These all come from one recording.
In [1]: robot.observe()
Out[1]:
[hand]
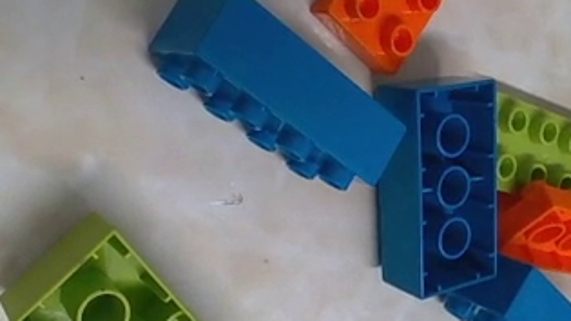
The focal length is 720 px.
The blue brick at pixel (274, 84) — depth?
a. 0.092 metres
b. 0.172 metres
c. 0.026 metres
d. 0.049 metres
b
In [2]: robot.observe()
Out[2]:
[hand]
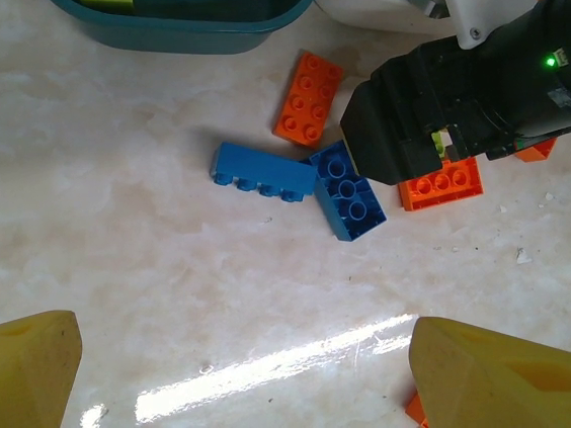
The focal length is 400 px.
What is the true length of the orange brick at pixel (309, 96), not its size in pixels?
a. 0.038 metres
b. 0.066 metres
b
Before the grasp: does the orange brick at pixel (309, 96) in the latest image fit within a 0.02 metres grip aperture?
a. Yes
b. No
b
